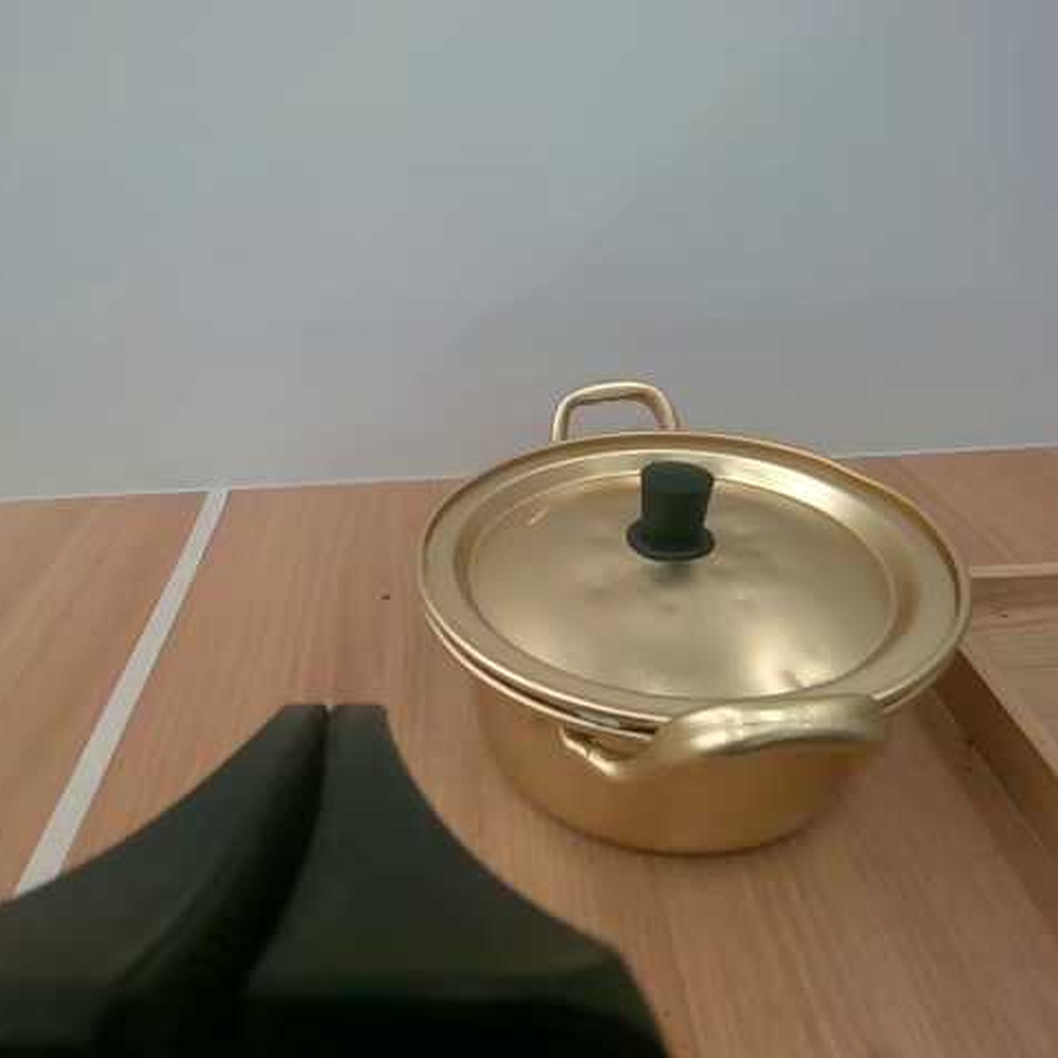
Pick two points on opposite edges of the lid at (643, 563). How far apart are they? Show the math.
Actual size: about 16.9 cm
Opposite edges: (462, 489), (929, 680)
Size in pixels = sqrt((929 - 462)^2 + (680 - 489)^2) = 505 px
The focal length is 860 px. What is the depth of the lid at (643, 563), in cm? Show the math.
Depth = focal length * actual size / size in pixels = 860 * 16.9 / 505 = 28.8 cm
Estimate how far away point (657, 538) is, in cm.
27.3
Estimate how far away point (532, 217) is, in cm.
42.5
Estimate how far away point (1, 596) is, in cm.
42.5
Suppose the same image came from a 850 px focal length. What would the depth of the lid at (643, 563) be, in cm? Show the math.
Depth = focal length * actual size / size in pixels = 850 * 16.9 / 505 = 28.4 cm
